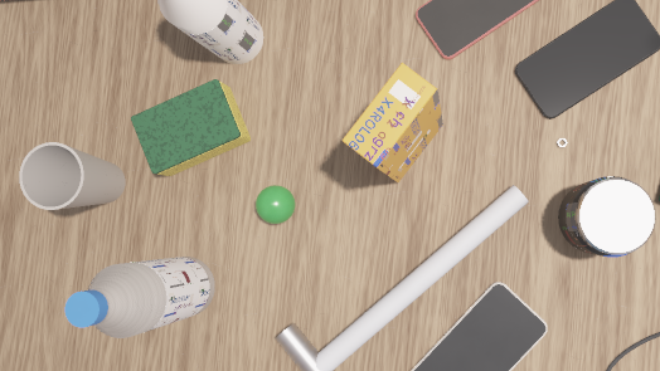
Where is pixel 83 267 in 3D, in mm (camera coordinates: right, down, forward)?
(-283, 96, 756)

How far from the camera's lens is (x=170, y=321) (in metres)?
0.644

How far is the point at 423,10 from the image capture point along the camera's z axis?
0.684 m

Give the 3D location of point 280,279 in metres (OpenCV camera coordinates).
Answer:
(-0.055, 0.107, 0.706)

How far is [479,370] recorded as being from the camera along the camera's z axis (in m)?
0.645

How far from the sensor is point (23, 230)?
0.775 metres

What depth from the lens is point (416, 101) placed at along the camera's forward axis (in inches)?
19.84

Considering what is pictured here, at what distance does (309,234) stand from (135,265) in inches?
7.44

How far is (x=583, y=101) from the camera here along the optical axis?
649mm

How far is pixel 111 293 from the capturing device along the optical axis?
0.561 metres

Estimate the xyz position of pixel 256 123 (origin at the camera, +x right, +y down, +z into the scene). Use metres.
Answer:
(-0.082, -0.070, 0.724)

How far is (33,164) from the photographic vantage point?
68.1 cm

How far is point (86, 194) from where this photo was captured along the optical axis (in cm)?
67.3
